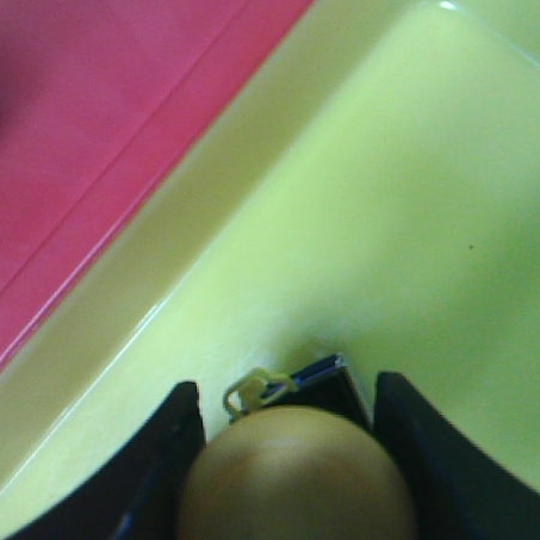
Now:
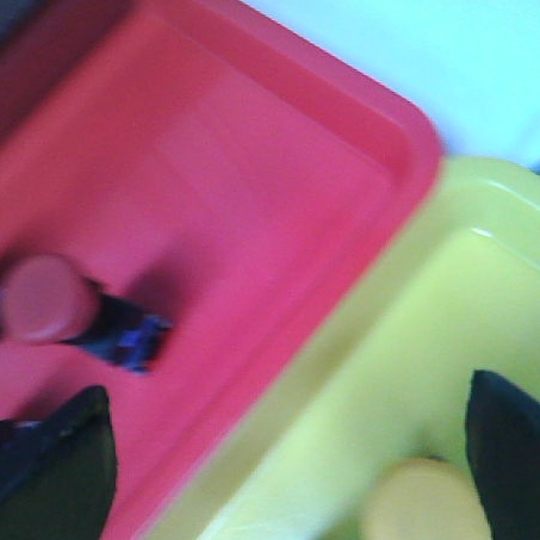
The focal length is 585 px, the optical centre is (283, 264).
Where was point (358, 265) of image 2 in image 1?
[225, 61]
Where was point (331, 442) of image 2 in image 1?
[202, 337]
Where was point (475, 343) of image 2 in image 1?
[411, 188]
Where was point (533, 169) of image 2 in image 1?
out of view
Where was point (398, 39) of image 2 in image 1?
out of view
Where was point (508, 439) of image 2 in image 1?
on the gripper
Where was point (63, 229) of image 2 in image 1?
out of view
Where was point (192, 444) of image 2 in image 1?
out of view
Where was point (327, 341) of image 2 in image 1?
[183, 190]
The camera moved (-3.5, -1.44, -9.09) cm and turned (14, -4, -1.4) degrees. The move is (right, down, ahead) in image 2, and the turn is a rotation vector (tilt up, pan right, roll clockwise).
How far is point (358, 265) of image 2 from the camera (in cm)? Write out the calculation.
Same point in image 1: (225, 61)
Lens distortion: small
Without the rotation = (225, 61) rotated by (-14, 4, 1.4) degrees = (271, 211)
Disparity in x = 271 − 358 = -87 px
Pixels from centre = 271 − 283 = -12 px
Depth = (focal length × move right − pixels from centre × move ahead) ÷ disparity = (585 × (-3.5) − (-12) × (-9.09)) ÷ (-87) = (-2047.5 − 109.08) ÷ (-87) = -2156.58 ÷ (-87) = 24.8 cm
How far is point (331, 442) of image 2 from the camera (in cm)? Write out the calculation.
Same point in image 1: (202, 337)
Lens distortion: small
Without the rotation = (202, 337) rotated by (-14, 4, 1.4) degrees = (236, 487)
Disparity in x = 236 − 331 = -95 px
Pixels from centre = 236 − 283 = -47 px
Depth = (focal length × move right − pixels from centre × move ahead) ÷ disparity = (585 × (-3.5) − (-47) × (-9.09)) ÷ (-95) = (-2047.5 − 427.23) ÷ (-95) = -2474.73 ÷ (-95) = 26.0 cm
